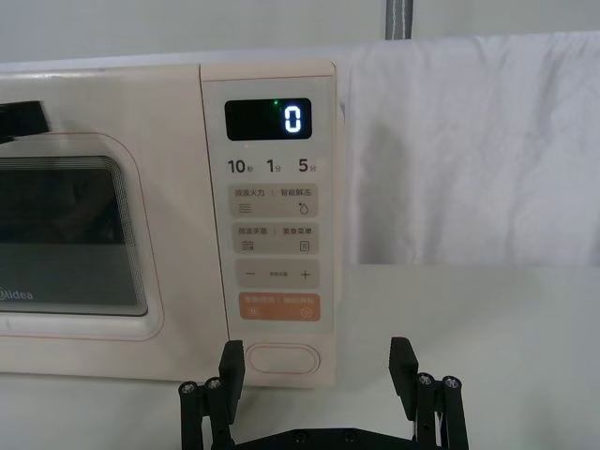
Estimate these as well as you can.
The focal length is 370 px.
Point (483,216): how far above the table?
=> around 4.4 centimeters
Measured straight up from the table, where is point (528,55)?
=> around 27.4 centimeters
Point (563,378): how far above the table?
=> around 0.0 centimeters
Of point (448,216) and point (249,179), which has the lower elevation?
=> point (448,216)
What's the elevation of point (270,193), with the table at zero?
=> around 17.3 centimeters
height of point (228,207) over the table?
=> around 16.4 centimeters
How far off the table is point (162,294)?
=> around 9.5 centimeters
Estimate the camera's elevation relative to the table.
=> around 23.7 centimeters
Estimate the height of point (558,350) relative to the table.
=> around 0.0 centimeters
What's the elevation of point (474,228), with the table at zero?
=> around 2.4 centimeters
